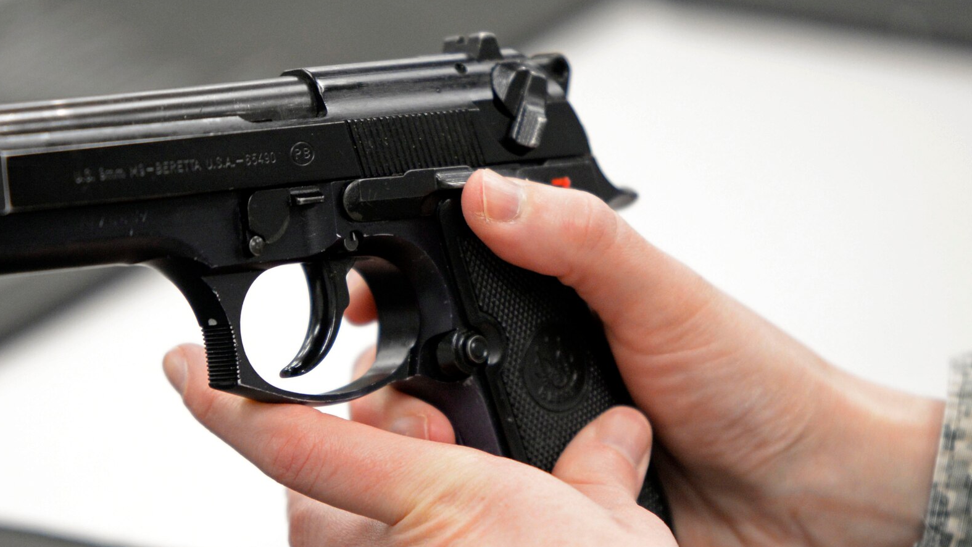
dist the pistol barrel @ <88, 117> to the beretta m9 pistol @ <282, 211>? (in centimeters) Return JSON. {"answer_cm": 6.1}
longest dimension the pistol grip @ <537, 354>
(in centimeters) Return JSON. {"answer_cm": 10.9}
